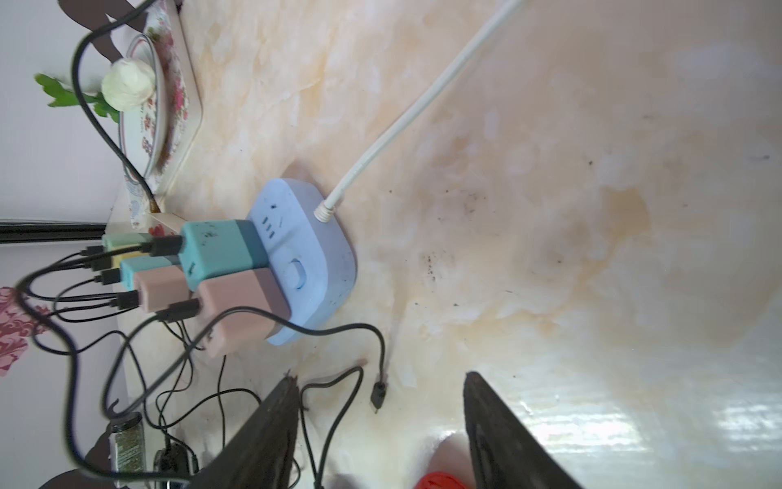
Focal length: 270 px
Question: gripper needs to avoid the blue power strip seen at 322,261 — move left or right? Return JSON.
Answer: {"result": "right"}

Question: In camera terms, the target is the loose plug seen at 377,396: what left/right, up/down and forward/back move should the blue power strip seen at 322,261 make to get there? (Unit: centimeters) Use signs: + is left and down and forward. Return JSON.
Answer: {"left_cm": -3.4, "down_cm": 8.4, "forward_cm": 0.9}

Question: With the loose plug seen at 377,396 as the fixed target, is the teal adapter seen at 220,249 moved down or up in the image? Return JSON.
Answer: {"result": "down"}

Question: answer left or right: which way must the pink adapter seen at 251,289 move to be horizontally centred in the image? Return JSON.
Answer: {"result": "right"}

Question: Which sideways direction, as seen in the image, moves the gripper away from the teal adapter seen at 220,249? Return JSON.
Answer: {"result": "right"}

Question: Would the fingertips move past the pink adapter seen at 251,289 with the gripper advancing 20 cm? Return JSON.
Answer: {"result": true}

